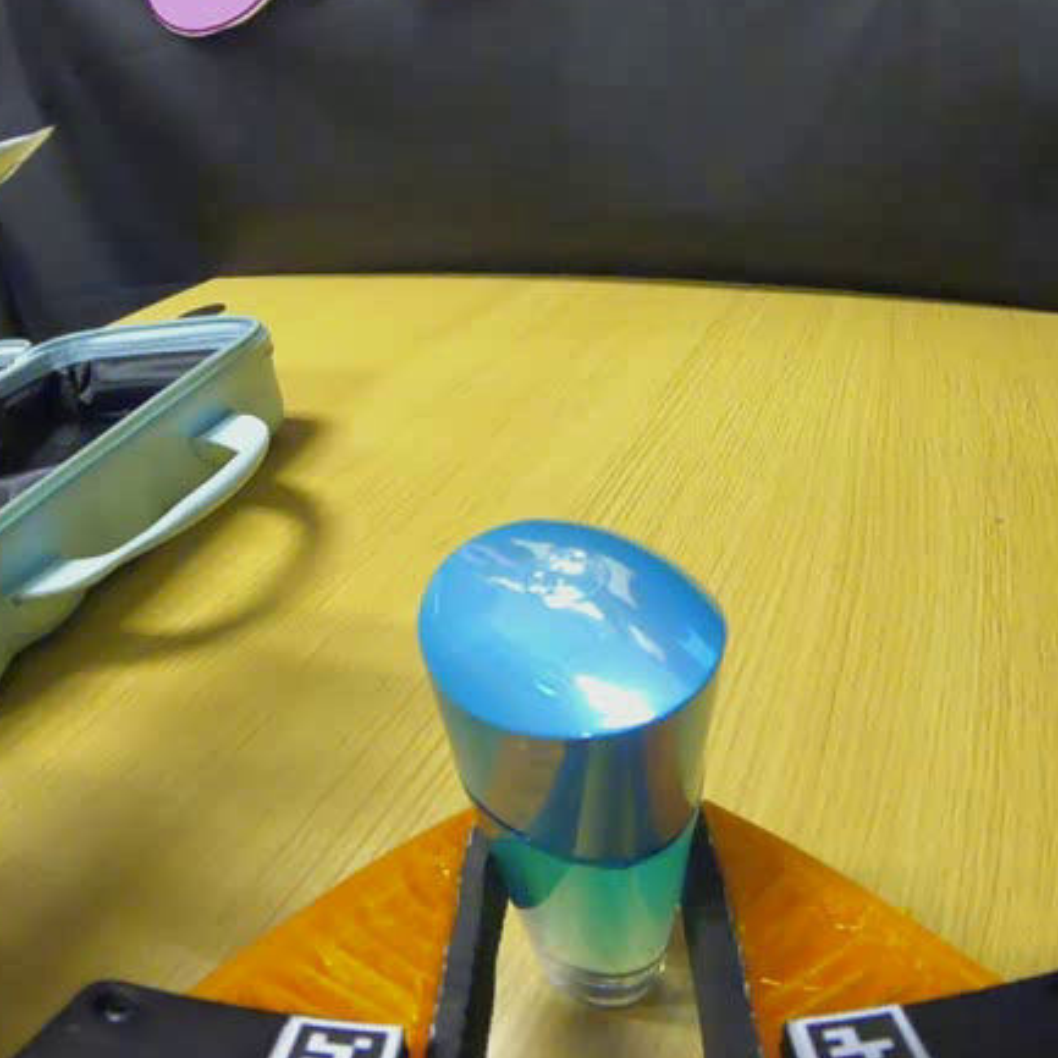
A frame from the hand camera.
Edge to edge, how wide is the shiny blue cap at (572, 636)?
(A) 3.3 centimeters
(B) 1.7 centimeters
A
